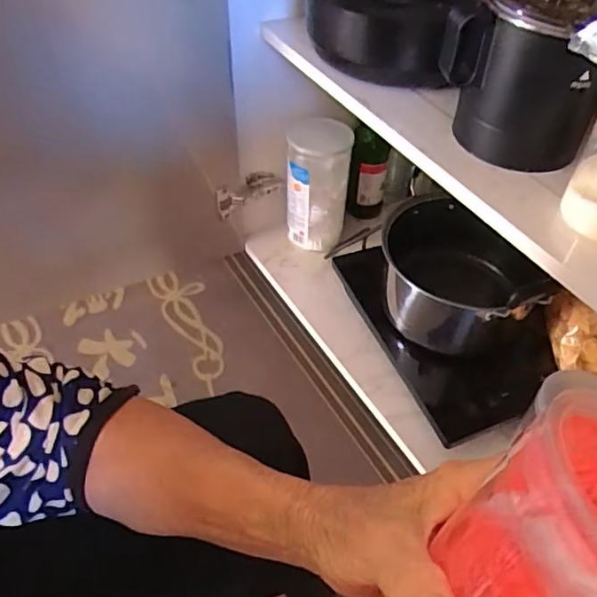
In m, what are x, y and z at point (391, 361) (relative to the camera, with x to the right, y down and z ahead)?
(0.139, 0.092, 0.814)

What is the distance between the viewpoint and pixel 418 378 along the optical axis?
786 millimetres

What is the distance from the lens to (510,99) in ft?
1.68

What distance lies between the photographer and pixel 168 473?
0.30 meters

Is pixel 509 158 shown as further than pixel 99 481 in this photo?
Yes

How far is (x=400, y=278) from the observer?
69.6 cm

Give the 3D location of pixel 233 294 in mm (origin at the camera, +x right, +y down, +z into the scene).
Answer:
(-110, -8, 1016)

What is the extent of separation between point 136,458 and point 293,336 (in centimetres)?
62.3

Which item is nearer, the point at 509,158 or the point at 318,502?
the point at 318,502

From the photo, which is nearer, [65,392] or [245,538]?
[245,538]

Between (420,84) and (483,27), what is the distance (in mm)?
159

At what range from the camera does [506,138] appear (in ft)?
1.75

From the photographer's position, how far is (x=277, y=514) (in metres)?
0.27

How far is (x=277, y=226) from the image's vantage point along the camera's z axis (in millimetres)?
1024

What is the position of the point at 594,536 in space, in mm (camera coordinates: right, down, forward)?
(77, 62, 138)

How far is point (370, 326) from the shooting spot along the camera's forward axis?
82.3cm

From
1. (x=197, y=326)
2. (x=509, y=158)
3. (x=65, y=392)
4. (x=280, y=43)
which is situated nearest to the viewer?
(x=65, y=392)

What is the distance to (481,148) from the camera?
554 mm

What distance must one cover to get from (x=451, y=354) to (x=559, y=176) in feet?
0.94

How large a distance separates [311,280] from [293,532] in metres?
0.69

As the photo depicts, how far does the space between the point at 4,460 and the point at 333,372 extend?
0.57m

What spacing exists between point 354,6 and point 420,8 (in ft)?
0.23

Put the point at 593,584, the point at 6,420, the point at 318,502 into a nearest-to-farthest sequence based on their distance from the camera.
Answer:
the point at 593,584
the point at 318,502
the point at 6,420
